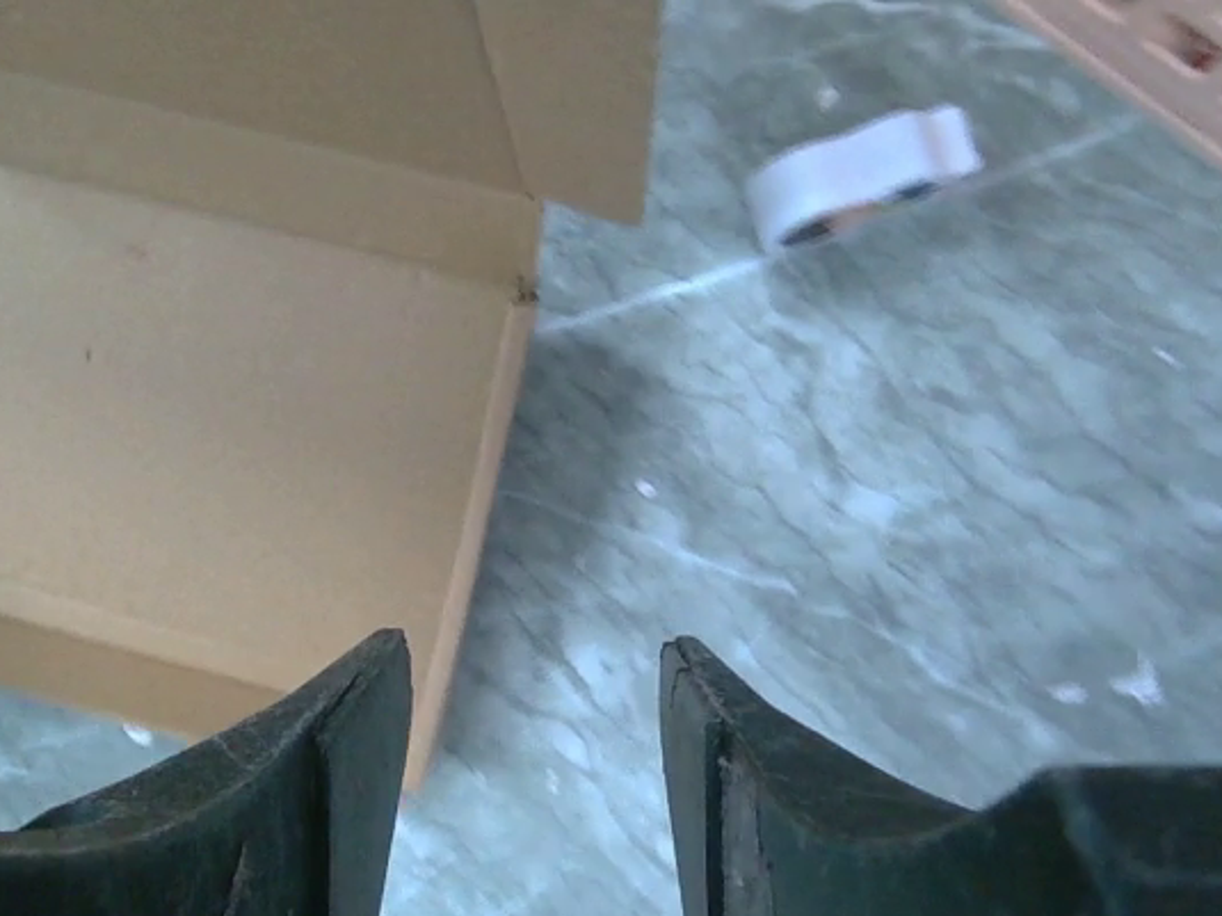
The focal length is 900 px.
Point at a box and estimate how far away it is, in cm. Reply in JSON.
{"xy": [179, 268], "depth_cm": 23.2}
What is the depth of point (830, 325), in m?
0.228
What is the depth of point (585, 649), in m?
0.251
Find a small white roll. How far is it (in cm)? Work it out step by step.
Location: (901, 154)
Endpoints: (753, 211), (970, 126)
Size in the image = sqrt((970 - 753)^2 + (211 - 126)^2) = 233 px
Actual size: about 5.1 cm
Distance from the camera = focal length * actual size / size in the image = 900 * 5.1 / 233 = 19.7 cm
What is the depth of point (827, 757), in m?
0.090
